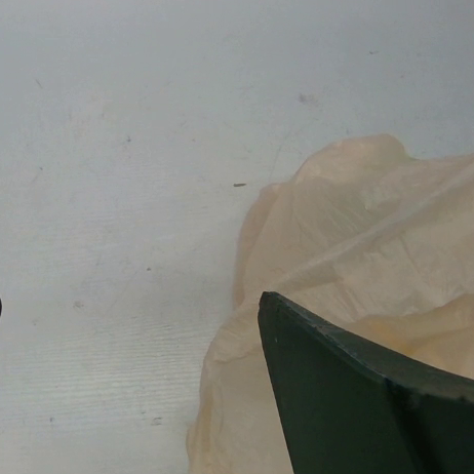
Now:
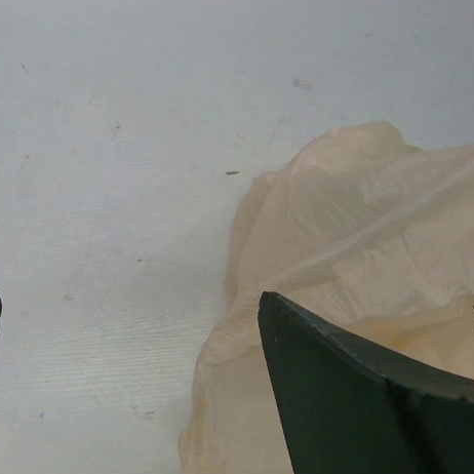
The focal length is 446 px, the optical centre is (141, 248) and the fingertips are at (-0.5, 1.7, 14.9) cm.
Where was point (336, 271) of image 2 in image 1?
[338, 272]
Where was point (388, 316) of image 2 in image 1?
[389, 315]
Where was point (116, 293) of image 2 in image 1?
[125, 301]
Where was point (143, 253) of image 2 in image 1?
[152, 262]
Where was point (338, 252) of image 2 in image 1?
[339, 254]
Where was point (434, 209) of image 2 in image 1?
[432, 214]
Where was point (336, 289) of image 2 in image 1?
[338, 290]
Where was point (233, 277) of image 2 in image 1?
[240, 284]
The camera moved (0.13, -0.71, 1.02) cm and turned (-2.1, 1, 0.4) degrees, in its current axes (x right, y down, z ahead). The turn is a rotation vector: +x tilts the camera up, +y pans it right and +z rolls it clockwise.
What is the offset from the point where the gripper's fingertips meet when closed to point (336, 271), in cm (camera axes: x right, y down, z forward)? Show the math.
In image 1: (338, 272)
Lens distortion: small
With the camera's turn undone = (338, 272) rotated by (2.1, -1, -0.4) degrees = (329, 254)
Shift in y = 254 - 271 = -17 px
Pixels from centre = 254 - 248 = 6 px
Depth = (focal length * move down - pixels from centre * move ahead) / shift = (446 * (-0.71) - 6 * 1.02) / (-17) = (-316.66 - 6.12) / (-17) = -322.78 / (-17) = 19.0 cm
Right of the camera = (x - centre x) * depth / focal length = (336 - 141) * 19.0 / 446 = 8.3 cm
Down from the camera = (y - centre y) * depth / focal length = (271 - 248) * 19.0 / 446 = 1.0 cm
Offset = (right, down, depth) - fingertips = (8.3, 1.0, 19.0) - (-0.5, 1.7, 14.9) = (8.8, -0.7, 4.1) cm
Between the fingers? no
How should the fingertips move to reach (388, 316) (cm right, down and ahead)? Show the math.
In image 1: (389, 315)
Lens distortion: small
With the camera's turn undone = (389, 315) rotated by (2.1, -1, -0.4) degrees = (378, 296)
Shift in y = 296 - 316 = -20 px
Pixels from centre = 296 - 248 = 48 px
Depth = (focal length * move down - pixels from centre * move ahead) / shift = (446 * (-0.71) - 48 * 1.02) / (-20) = (-316.66 - 48.96) / (-20) = -365.62 / (-20) = 18.3 cm
Right of the camera ~ 10.3 cm
Down from the camera ~ 2.8 cm
Offset = (right, down, depth) - fingertips = (10.3, 2.8, 18.3) - (-0.5, 1.7, 14.9) = (10.8, 1.1, 3.4) cm
Between the fingers? no
